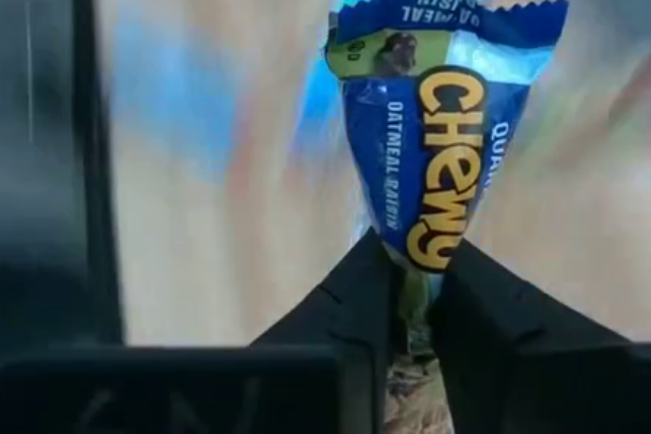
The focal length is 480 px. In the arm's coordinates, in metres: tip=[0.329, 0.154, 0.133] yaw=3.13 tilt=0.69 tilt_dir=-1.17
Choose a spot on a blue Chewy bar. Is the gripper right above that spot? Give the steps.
Blue Chewy bar: pixel (437, 127)
Going straight down, the gripper lands at: (419, 251)
Gap right in the picture ≈ 0.013 m
Gap up in the picture ≈ 0.014 m
Picture right, in the arm's axes = (cos(yaw), sin(yaw)) = (cos(3.13), sin(3.13)) = (-1.000, 0.012)
Picture up, in the arm's axes = (-sin(yaw), cos(yaw)) = (-0.012, -1.000)
Move = gap right · picture right + gap up · picture up = 0.013 · (-1.000, 0.012) + 0.014 · (-0.012, -1.000) = (-0.013, -0.014) m
New position = tip + move = (0.329, 0.154) + (-0.013, -0.014) = (0.316, 0.140) m
Distance to move = √((-0.013)² + (-0.014)²) = 0.019 m
Lined up (within 0.02 m)? 0.019 < 0.02, so yes
